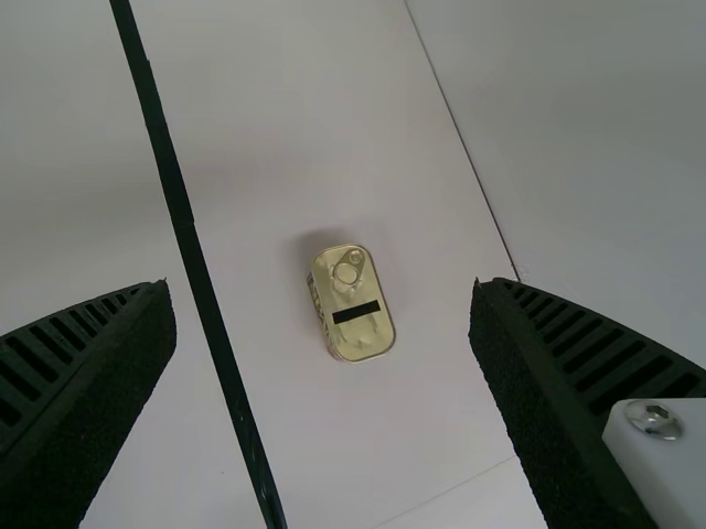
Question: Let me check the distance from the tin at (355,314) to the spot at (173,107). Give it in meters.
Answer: 0.27

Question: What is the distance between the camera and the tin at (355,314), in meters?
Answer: 0.37

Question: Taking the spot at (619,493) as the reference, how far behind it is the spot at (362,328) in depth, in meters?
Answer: 0.32

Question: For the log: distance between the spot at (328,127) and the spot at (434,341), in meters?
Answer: 0.25

